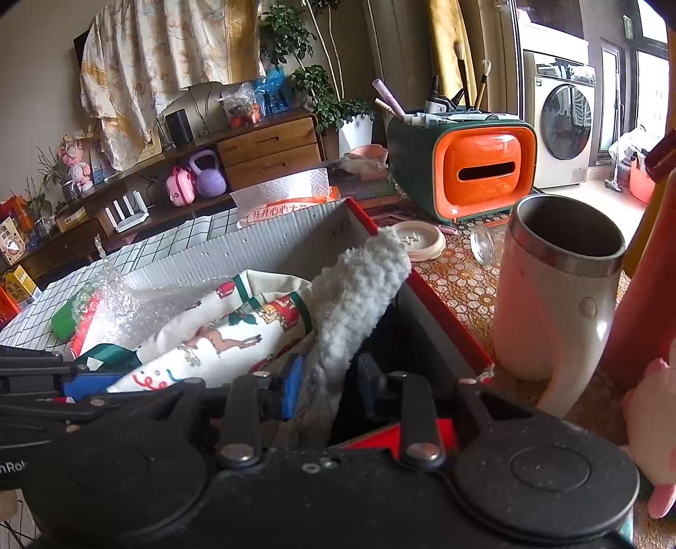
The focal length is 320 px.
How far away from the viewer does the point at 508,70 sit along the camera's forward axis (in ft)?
3.213

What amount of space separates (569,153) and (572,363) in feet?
6.176

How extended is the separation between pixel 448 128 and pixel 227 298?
0.931ft

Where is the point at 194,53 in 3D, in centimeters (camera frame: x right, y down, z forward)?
(-70.7, -119.4, 116.6)

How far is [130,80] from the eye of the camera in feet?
3.748

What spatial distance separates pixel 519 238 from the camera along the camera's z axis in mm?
160

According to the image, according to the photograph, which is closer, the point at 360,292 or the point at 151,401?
the point at 151,401

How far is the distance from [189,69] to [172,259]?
1.580 metres

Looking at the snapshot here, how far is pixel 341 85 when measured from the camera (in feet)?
4.566

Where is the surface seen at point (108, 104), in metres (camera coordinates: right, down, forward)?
(-1.210, -0.987, 1.162)

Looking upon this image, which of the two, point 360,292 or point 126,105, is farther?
point 126,105

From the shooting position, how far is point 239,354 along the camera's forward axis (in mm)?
158

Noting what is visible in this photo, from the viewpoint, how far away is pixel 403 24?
1.039 m

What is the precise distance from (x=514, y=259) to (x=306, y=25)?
1641mm

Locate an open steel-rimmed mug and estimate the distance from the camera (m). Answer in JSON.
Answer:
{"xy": [558, 287], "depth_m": 0.138}

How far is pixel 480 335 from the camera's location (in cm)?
25.7

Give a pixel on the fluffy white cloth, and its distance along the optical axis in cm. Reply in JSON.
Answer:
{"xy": [355, 292], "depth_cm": 16.7}

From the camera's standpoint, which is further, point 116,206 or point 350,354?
point 116,206

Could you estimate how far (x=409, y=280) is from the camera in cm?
18.2
